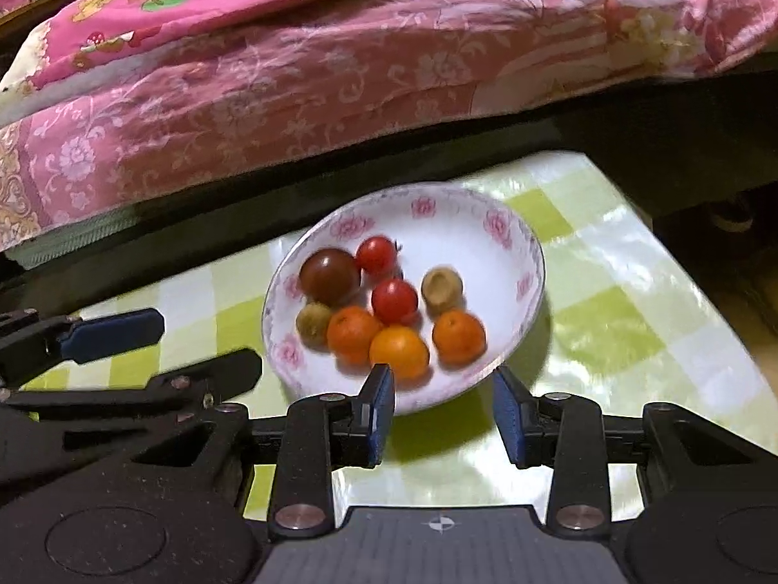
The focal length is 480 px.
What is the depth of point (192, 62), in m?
0.332
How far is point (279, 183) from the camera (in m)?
0.374
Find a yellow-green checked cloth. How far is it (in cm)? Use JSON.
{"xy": [625, 334], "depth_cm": 27.4}
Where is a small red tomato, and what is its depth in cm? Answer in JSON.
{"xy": [396, 301], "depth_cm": 29.1}
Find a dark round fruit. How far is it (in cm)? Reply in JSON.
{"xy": [328, 278], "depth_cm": 30.5}
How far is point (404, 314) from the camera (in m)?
0.291
